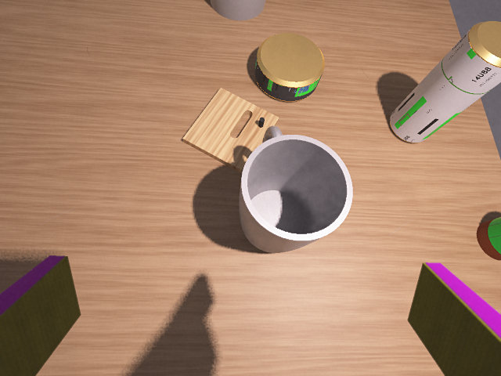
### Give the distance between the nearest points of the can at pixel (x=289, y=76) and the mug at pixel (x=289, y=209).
Approx. 9.2 cm.

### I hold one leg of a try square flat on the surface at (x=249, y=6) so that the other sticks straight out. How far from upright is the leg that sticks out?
Approx. 84 deg.

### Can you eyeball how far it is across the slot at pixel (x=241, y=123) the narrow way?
Approx. 1.1 cm.

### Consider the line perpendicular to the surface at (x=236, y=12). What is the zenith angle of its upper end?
Approx. 84 deg.

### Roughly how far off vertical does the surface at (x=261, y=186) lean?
Approx. 5 deg.

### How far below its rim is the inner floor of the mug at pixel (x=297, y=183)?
Approx. 10.3 cm.

